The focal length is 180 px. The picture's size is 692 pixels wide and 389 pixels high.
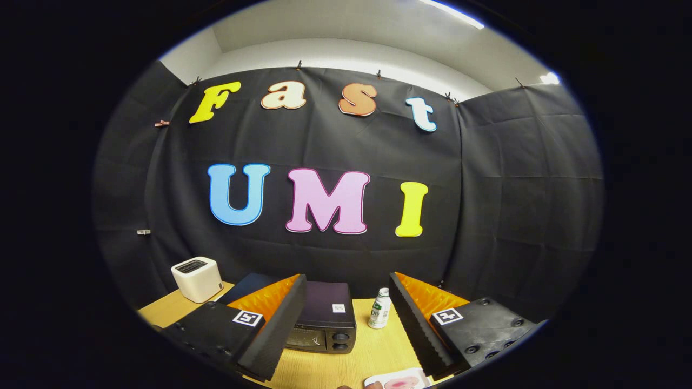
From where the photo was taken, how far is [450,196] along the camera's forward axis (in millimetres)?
915

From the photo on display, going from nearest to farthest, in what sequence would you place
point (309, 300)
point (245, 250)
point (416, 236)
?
point (309, 300)
point (245, 250)
point (416, 236)

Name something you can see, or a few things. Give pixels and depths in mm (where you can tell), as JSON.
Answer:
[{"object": "wooden table", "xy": [373, 351]}, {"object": "dark toaster oven", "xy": [324, 319], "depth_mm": 306}, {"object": "small white toaster", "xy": [197, 278]}, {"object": "green label", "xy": [380, 309], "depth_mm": 440}]

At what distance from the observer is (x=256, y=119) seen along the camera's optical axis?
72.5cm

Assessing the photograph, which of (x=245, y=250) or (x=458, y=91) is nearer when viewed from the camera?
(x=245, y=250)

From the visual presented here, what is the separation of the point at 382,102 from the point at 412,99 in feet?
0.75

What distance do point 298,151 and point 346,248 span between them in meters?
0.57

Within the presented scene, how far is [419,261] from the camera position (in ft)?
2.85

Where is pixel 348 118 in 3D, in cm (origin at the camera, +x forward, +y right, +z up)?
(81.8, -0.9, 49.3)

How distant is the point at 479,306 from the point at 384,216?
780 mm

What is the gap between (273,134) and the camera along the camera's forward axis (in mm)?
744

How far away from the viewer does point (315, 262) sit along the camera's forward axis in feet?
2.52

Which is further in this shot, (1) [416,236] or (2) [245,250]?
(1) [416,236]

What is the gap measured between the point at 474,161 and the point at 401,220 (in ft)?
2.09

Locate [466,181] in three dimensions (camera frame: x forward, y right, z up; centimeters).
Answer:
(90.6, 70.6, 14.2)

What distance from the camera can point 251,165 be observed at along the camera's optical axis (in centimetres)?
72.3

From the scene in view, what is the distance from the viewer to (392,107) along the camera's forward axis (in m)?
0.87

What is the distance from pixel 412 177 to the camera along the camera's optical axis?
86.9 cm
